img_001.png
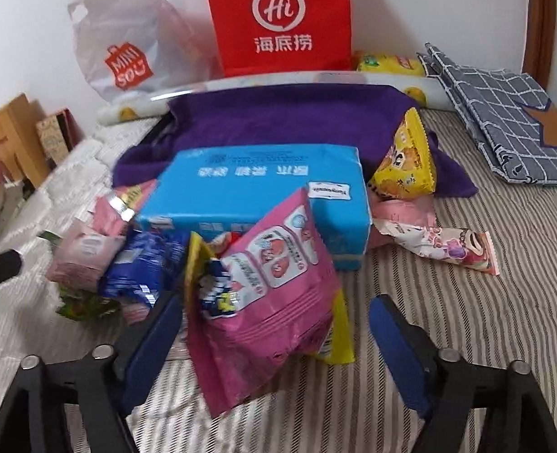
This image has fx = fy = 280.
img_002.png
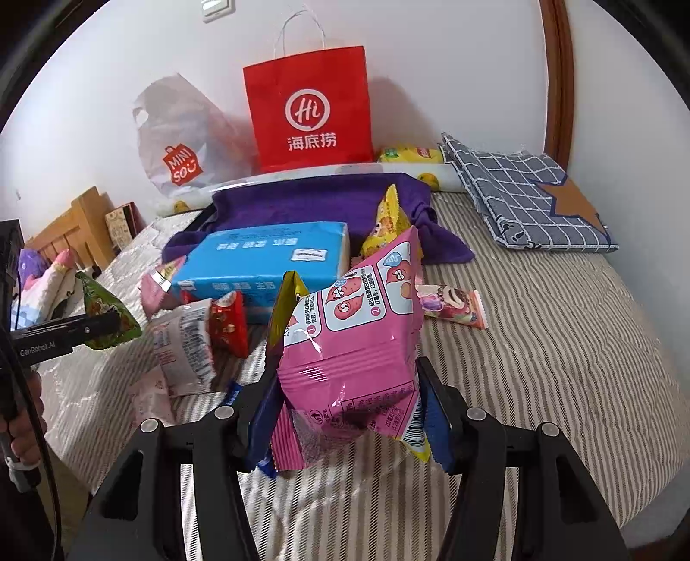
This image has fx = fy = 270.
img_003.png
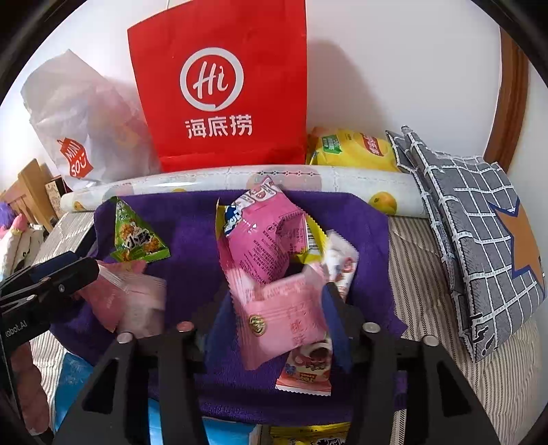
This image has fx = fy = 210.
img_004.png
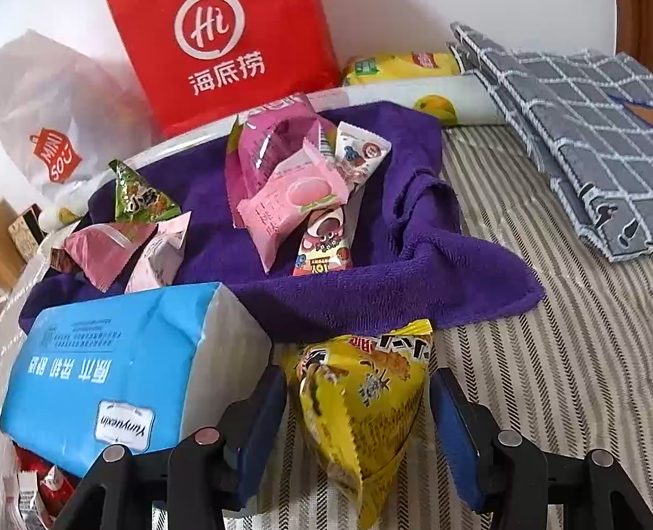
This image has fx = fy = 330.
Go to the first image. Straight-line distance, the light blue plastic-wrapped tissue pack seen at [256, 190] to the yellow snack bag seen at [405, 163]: 105 millimetres.
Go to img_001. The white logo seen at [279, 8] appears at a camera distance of 337 millimetres.
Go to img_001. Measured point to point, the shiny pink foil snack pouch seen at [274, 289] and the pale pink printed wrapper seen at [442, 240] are 126 millimetres apart.
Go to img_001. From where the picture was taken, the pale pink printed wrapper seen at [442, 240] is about 168 millimetres away.
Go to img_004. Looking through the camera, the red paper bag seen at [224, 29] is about 267 millimetres away.
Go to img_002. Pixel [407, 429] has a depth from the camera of 93 millimetres.
